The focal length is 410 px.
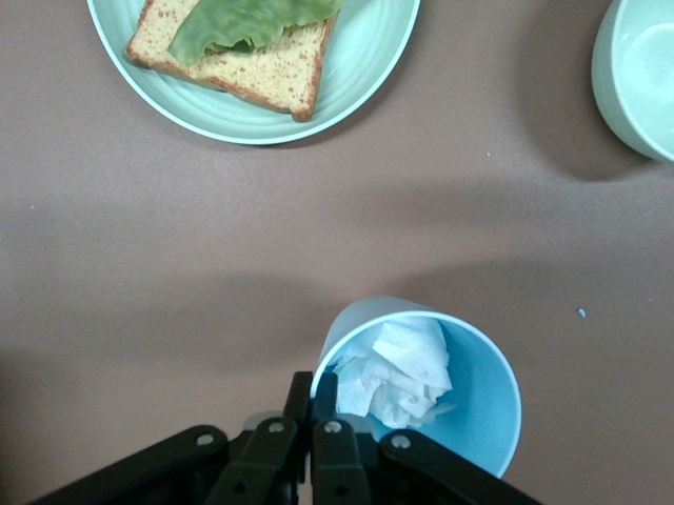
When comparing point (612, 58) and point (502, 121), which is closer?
point (612, 58)

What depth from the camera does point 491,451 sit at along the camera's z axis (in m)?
0.15

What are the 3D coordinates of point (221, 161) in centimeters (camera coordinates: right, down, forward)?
(-8.1, -6.6, 27.9)

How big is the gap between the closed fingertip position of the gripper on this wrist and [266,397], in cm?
15.7

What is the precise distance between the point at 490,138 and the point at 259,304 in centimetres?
19.8

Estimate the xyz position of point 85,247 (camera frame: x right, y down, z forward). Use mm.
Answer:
(-183, -7, 292)

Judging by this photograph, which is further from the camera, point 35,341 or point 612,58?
point 35,341

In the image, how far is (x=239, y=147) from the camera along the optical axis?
0.911 feet

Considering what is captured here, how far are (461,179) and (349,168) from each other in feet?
0.25

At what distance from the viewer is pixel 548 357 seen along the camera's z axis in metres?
0.30

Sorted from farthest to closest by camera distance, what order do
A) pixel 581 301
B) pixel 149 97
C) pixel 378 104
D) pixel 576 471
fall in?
pixel 576 471 > pixel 581 301 > pixel 378 104 > pixel 149 97

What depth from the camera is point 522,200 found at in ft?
0.92

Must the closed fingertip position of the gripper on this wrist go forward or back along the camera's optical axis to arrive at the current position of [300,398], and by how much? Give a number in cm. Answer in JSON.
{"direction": "back", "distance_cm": 2.6}

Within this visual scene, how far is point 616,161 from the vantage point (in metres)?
0.27

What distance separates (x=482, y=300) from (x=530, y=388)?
7.9cm

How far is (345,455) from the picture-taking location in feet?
0.33

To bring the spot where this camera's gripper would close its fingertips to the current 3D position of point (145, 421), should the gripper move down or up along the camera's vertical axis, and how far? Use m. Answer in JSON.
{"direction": "down", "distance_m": 0.065}

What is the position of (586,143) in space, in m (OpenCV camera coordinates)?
(0.165, -0.076, 0.272)

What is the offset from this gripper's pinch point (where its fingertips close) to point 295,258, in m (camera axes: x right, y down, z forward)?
(-0.022, -0.061, 0.126)

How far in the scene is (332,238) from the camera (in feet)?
0.94

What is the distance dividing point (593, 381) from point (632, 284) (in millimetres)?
77

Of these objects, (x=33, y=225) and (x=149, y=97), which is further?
(x=33, y=225)

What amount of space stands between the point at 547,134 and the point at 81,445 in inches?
16.39

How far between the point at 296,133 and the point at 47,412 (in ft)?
0.95

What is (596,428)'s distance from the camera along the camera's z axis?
308 mm

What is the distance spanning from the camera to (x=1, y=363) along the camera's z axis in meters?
0.31

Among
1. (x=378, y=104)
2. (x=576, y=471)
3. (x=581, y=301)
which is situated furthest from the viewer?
(x=576, y=471)
